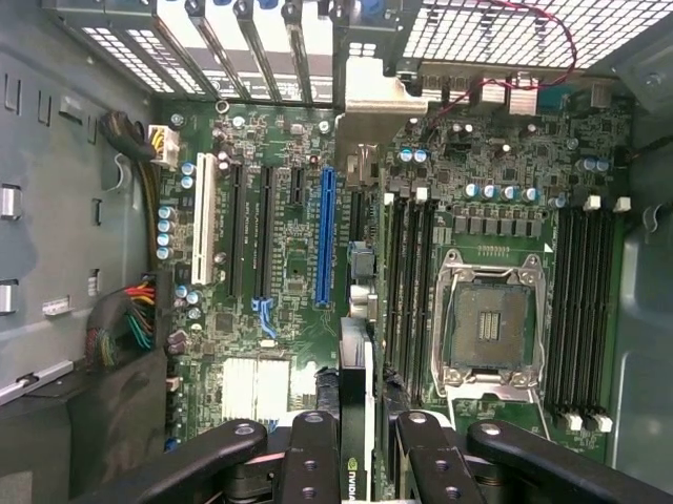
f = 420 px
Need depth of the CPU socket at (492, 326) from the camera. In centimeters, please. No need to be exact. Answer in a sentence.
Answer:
The range from the camera to the CPU socket at (492, 326) is 28 centimeters.
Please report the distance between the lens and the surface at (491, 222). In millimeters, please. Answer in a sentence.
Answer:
The surface at (491, 222) is at a depth of 277 millimeters.
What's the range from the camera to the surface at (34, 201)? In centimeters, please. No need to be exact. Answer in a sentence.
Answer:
The depth of the surface at (34, 201) is 18 centimeters.
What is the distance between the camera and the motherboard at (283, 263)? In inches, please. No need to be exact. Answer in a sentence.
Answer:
The distance between the lens and the motherboard at (283, 263) is 11 inches.
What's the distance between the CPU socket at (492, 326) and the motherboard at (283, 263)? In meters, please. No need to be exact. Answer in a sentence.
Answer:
The distance separating the CPU socket at (492, 326) and the motherboard at (283, 263) is roughly 0.15 meters.
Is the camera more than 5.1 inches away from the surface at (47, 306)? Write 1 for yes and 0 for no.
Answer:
1
